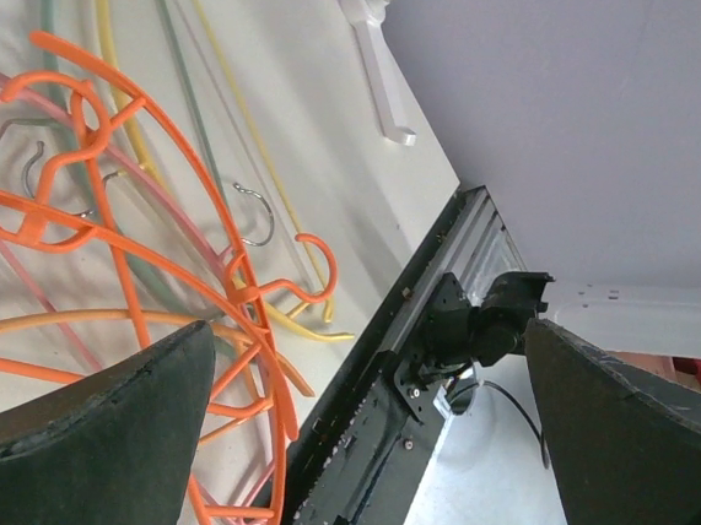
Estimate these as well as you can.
From where the picture was taken, the spot at (240, 393) is about 16.5 inches away.
From where the picture was taken, the spot at (625, 244) is about 30.7 inches away.
From where the picture was taken, the spot at (586, 285) is about 20.3 inches away.
From where the picture was taken, the spot at (467, 455) is about 24.7 inches away.
